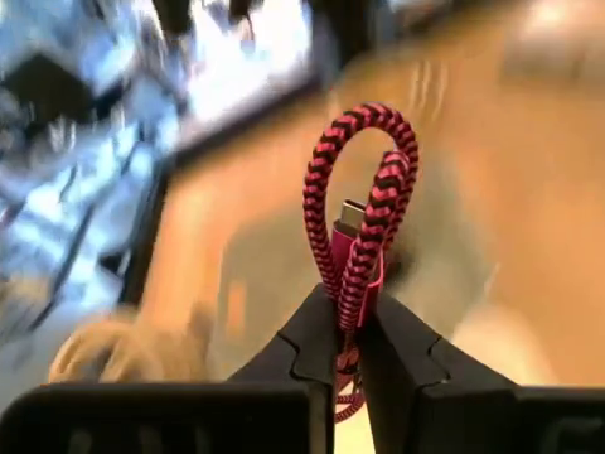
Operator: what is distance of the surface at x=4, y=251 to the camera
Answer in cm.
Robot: It's about 241.0 cm away.
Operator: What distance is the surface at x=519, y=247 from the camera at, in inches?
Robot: Its depth is about 12.0 in.
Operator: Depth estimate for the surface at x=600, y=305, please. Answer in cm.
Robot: Close to 25.3 cm.
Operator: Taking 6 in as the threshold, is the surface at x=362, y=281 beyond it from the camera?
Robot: No
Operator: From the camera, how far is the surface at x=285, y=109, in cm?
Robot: Close to 60.0 cm.
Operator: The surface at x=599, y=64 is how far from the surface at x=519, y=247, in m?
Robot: 0.202 m or so.
